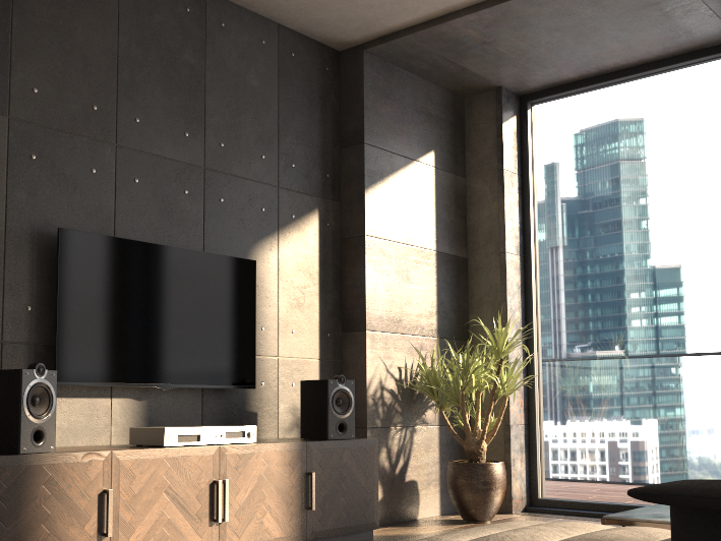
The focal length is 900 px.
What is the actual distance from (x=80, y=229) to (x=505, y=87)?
351 cm

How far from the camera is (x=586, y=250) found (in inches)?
249

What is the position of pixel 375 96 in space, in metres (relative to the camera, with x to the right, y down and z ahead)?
(0.10, -1.13, 5.90)

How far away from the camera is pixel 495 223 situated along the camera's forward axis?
6.48 meters

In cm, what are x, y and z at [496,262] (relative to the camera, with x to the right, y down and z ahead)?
(96, -5, 643)

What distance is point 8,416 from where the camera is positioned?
3380mm

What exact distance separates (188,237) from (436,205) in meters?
2.15

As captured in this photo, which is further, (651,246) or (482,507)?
(651,246)

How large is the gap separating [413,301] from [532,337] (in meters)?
1.01

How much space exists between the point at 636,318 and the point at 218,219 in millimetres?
2885

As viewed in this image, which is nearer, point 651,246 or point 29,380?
point 29,380

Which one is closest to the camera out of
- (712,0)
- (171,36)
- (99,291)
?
(99,291)

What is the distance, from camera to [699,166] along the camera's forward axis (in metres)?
5.90

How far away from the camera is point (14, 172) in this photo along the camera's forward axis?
4.01 meters

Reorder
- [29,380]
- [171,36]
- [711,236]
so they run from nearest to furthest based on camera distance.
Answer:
[29,380] → [171,36] → [711,236]

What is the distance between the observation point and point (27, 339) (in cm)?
397

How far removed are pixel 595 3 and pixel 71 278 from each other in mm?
3298

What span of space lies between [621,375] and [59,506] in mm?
3929

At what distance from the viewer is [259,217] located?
522cm

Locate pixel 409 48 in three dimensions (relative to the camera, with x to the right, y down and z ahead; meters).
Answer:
(0.31, -1.41, 5.84)

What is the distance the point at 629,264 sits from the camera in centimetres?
610

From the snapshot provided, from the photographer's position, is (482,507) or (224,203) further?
(482,507)

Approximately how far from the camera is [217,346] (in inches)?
187
